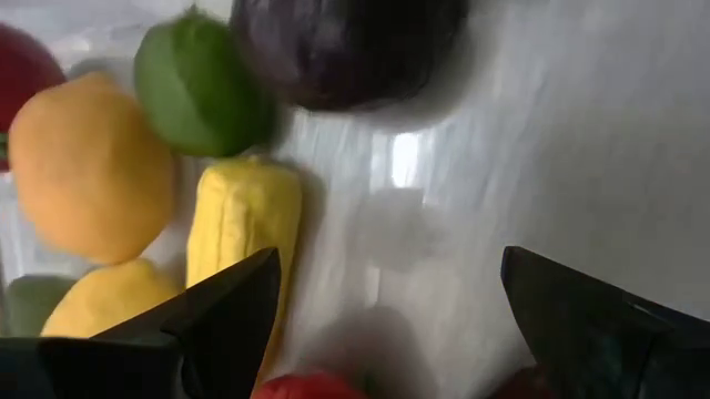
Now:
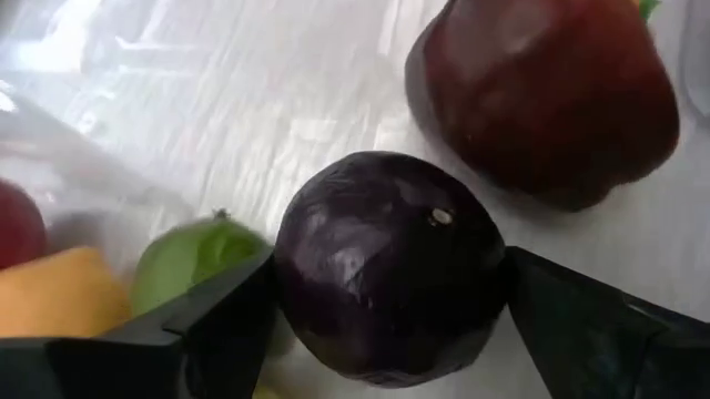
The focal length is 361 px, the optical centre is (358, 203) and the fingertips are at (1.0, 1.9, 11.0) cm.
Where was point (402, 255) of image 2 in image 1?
out of view
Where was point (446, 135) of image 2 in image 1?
out of view
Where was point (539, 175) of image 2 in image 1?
out of view
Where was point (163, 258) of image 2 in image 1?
[149, 52]
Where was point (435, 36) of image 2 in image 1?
out of view
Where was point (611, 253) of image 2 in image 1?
out of view
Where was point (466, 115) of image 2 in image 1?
out of view
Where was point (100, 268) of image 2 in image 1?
[108, 84]
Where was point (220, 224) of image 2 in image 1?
[189, 15]
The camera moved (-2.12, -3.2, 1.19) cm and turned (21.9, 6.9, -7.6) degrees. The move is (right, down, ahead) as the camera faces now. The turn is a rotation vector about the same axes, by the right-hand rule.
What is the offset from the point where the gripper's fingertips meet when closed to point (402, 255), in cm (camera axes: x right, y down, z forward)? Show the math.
In image 1: out of view, so can't triangulate
Depth ≈ 8.0 cm
Right of the camera = (x - centre x) × depth / focal length = (402 - 358) × 8.0 / 361 = 1.0 cm
Down from the camera = (y - centre y) × depth / focal length = (255 - 203) × 8.0 / 361 = 1.2 cm
Offset = (right, down, depth) - fingertips = (1.0, 1.2, 8.0) - (1.0, 1.9, 11.0) = (0.0, -0.7, -3.0) cm
Would the fingertips close on that exact spot? maybe
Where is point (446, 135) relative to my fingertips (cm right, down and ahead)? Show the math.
In image 1: out of view, so can't triangulate
Depth ≈ 11.0 cm
Right of the camera = (x - centre x) × depth / focal length = (446 - 358) × 11.0 / 361 = 2.7 cm
Down from the camera = (y - centre y) × depth / focal length = (135 - 203) × 11.0 / 361 = -2.1 cm
Offset = (right, down, depth) - fingertips = (2.7, -2.1, 11.0) - (1.0, 1.9, 11.0) = (1.7, -4.0, 0.0) cm
Would the fingertips close on that exact spot? no
